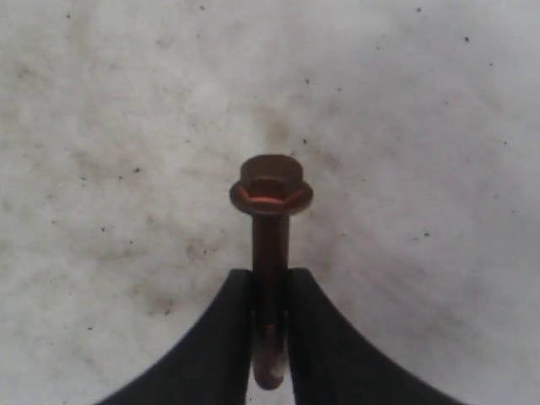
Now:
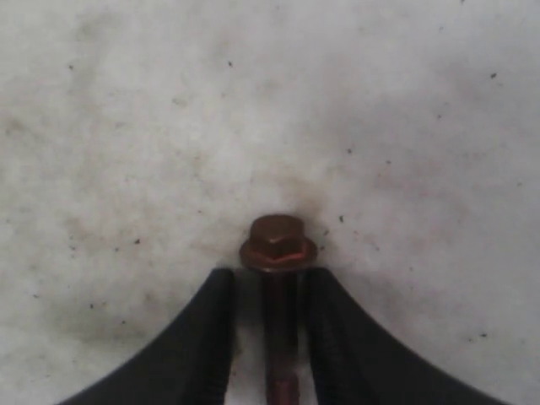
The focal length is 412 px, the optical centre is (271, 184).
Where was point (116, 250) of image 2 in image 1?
[120, 178]
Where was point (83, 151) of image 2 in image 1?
[84, 92]
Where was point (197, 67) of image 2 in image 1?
[176, 14]
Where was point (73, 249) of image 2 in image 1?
[83, 179]
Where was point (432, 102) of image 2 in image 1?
[372, 35]
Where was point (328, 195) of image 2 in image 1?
[292, 120]
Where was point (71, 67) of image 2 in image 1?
[68, 16]
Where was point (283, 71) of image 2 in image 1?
[247, 14]
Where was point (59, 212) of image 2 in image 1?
[68, 146]
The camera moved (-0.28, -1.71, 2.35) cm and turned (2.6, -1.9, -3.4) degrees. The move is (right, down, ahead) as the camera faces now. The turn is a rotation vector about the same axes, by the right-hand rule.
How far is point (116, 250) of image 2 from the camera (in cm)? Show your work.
Match in image 1: (120, 178)
Lens distortion: small
Without the rotation = (120, 178) rotated by (-2.6, 1.9, 3.4) degrees = (135, 188)
Parallax in y = 188 - 250 = -62 px
Pixels from centre = 188 - 184 = 4 px
Depth = (focal length * move down - pixels from centre * move ahead) / parallax = (412 * (-1.71) - 4 * 2.35) / (-62) = (-704.52 - 9.4) / (-62) = -713.92 / (-62) = 11.5 cm
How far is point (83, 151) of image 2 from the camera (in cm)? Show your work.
Match in image 1: (84, 92)
Lens distortion: small
Without the rotation = (84, 92) rotated by (-2.6, 1.9, 3.4) degrees = (107, 102)
Parallax in y = 102 - 151 = -49 px
Pixels from centre = 102 - 184 = -82 px
Depth = (focal length * move down - pixels from centre * move ahead) / parallax = (412 * (-1.71) - (-82) * 2.35) / (-49) = (-704.52 - (-192.7)) / (-49) = -511.82 / (-49) = 10.4 cm
